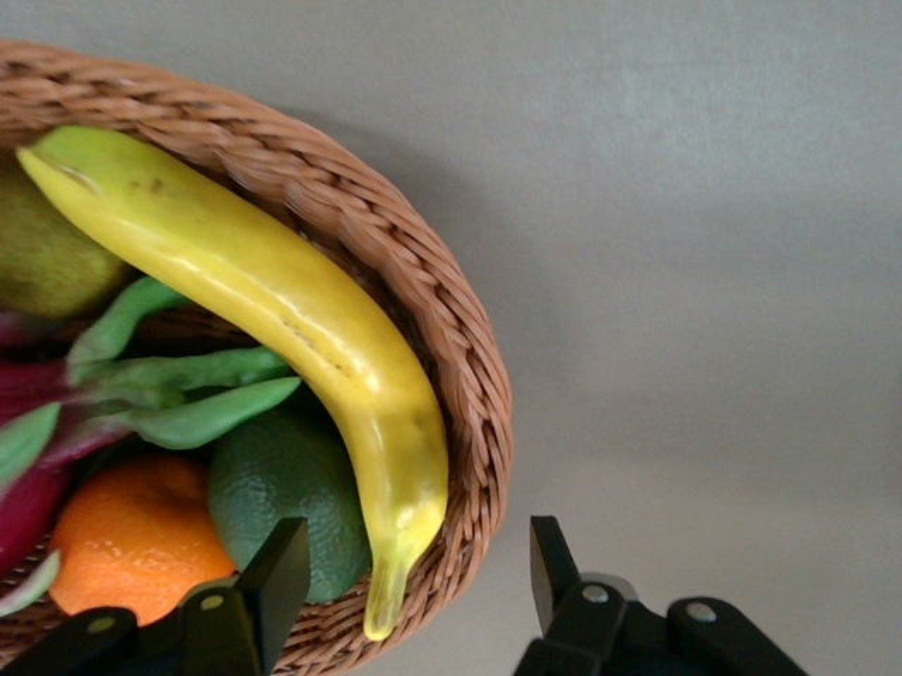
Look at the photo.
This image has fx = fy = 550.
<question>Fingertips to the banana near [282, 318], what's the distance? Reply in plain English.</question>
<answer>3 in away.</answer>
